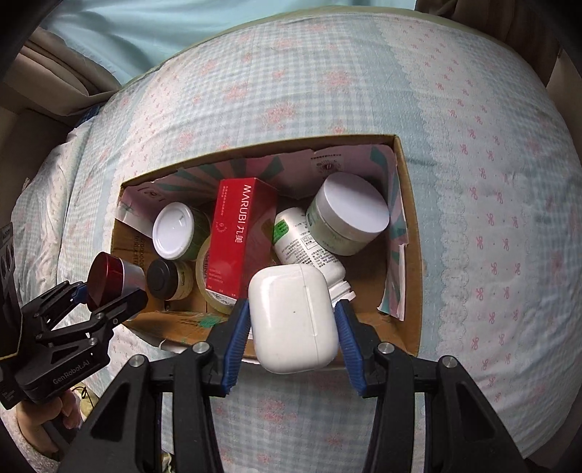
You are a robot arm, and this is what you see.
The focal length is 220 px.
What's the straight distance from the surface at (408, 275) over to the small black-lidded jar at (169, 278)?
24.9 cm
Range to the surface at (408, 275)?
13.9 cm
Measure the straight-line distance from the white earbud case at (294, 318) to the surface at (302, 71).
36.8 cm
What depth would a depth sensor at the camera report for the small black-lidded jar at (169, 278)?
23.8 cm
For this image, determine the depth of the white earbud case at (294, 318).
10.4 cm
Looking at this photo, what's the depth of the surface at (355, 114)?
24.8 cm
